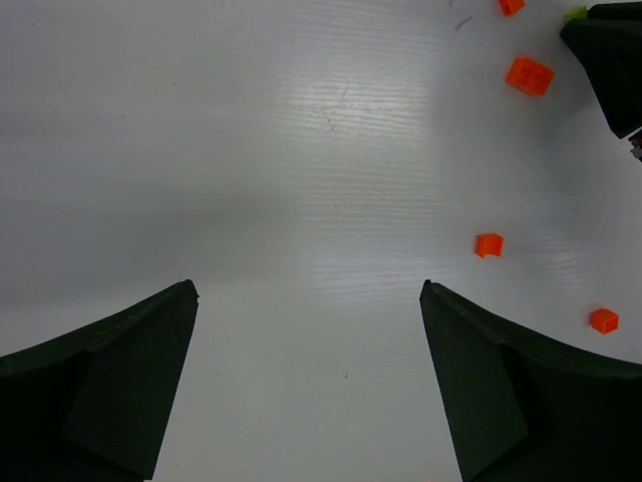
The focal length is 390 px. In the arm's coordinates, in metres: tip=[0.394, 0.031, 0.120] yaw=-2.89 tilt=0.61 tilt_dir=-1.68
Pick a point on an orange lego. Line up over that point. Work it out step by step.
Orange lego: pixel (529, 75)
Going straight down, the gripper lands at: (272, 221)
Offset right in the image ≈ 0.167 m
Offset up in the image ≈ 0.089 m
Image right, in the arm's axes = (cos(yaw), sin(yaw)) = (cos(-2.89), sin(-2.89)) = (-0.969, -0.249)
Image up, in the arm's axes = (-sin(yaw), cos(yaw)) = (0.249, -0.969)
Move = offset right * image right + offset up * image up = 0.167 * (-0.969, -0.249) + 0.089 * (0.249, -0.969) = (-0.140, -0.128) m
Goal = tip + move = (0.394, 0.031) + (-0.140, -0.128) = (0.254, -0.097) m
Distance to move = sqrt((-0.140)^2 + (-0.128)^2) = 0.190 m
Lined up before the move (within 0.02 m)? 0.190 >= 0.02, so no
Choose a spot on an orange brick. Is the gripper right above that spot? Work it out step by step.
Orange brick: pixel (489, 243)
Going straight down, the gripper lands at: (272, 221)
Offset right in the image ≈ 0.161 m
Offset up in the image ≈ -0.028 m
Image right, in the arm's axes = (cos(yaw), sin(yaw)) = (cos(-2.89), sin(-2.89)) = (-0.969, -0.249)
Image up, in the arm's axes = (-sin(yaw), cos(yaw)) = (0.249, -0.969)
Move = offset right * image right + offset up * image up = 0.161 * (-0.969, -0.249) + (-0.028) * (0.249, -0.969) = (-0.163, -0.013) m
Goal = tip + move = (0.394, 0.031) + (-0.163, -0.013) = (0.231, 0.018) m
Distance to move = sqrt((-0.163)^2 + (-0.013)^2) = 0.164 m
Lined up (within 0.02 m)? 0.164 >= 0.02, so no
